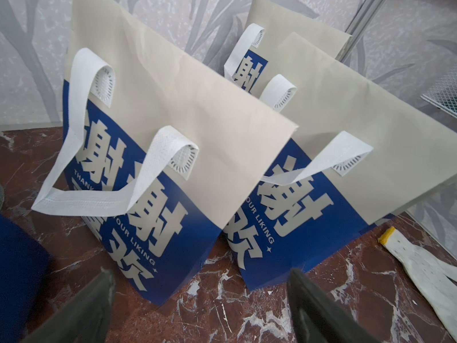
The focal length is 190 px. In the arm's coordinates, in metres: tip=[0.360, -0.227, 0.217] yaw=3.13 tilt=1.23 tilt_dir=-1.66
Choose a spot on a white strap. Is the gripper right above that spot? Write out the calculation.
White strap: at (55, 202)
Spot straight below the gripper: (166, 330)
Error right in the picture ≈ -0.116 m
Error up in the picture ≈ 0.068 m
Picture right, in the arm's axes = (cos(yaw), sin(yaw)) = (cos(3.13), sin(3.13)) = (-1.000, 0.012)
Picture up, in the arm's axes = (-sin(yaw), cos(yaw)) = (-0.012, -1.000)
Move = error right × picture right + error up × picture up = -0.116 × (-1.000, 0.012) + 0.068 × (-0.012, -1.000) = (0.115, -0.069) m
Target = tip + move = (0.360, -0.227) + (0.115, -0.069) = (0.475, -0.296) m
Distance to move = √(0.115² + (-0.069)²) = 0.134 m
Lined up (within 0.02 m)? 0.134 ≥ 0.02, so no
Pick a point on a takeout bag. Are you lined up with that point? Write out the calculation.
Takeout bag: at (368, 153)
Spot straight below the gripper: (166, 330)
Error right in the picture ≈ 0.140 m
Error up in the picture ≈ 0.092 m
Picture right, in the arm's axes = (cos(yaw), sin(yaw)) = (cos(3.13), sin(3.13)) = (-1.000, 0.012)
Picture up, in the arm's axes = (-sin(yaw), cos(yaw)) = (-0.012, -1.000)
Move = error right × picture right + error up × picture up = 0.140 × (-1.000, 0.012) + 0.092 × (-0.012, -1.000) = (-0.141, -0.090) m
Target = tip + move = (0.360, -0.227) + (-0.141, -0.090) = (0.219, -0.317) m
Distance to move = √((-0.141)² + (-0.090)²) = 0.167 m
Lined up (within 0.02 m)? 0.167 ≥ 0.02, so no
